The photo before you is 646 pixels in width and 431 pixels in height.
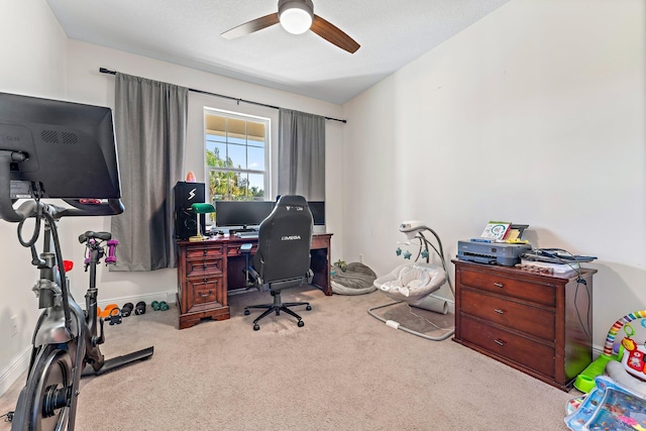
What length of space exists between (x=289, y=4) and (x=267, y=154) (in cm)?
225

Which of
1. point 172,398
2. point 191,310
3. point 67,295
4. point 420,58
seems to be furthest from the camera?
point 420,58

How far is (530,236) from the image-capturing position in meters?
2.13

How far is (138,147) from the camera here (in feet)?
9.41

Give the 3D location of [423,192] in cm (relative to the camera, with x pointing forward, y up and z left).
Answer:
(308, 28, -119)

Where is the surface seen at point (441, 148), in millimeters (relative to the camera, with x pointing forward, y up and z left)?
(2854, 731, -1301)

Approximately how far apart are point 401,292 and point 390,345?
473 millimetres

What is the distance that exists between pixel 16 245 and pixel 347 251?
3.62 metres

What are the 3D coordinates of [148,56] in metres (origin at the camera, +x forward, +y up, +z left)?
(2.96, 1.81, 1.98)

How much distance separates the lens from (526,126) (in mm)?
2166

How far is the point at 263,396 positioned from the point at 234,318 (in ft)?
3.94

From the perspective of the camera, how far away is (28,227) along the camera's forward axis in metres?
1.87

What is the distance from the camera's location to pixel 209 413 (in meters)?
1.39

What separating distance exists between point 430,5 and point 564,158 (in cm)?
168

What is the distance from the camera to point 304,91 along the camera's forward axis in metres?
3.91

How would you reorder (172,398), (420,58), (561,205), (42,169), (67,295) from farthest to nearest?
(420,58)
(561,205)
(172,398)
(67,295)
(42,169)

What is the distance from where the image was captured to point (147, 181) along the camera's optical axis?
9.43 feet

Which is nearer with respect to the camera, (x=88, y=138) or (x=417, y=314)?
(x=88, y=138)

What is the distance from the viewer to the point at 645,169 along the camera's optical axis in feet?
5.31

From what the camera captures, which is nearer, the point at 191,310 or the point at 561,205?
the point at 561,205

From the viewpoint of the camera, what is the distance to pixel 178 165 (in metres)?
3.04

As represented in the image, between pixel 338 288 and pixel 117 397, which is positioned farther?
pixel 338 288

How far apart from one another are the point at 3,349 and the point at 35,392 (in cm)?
113
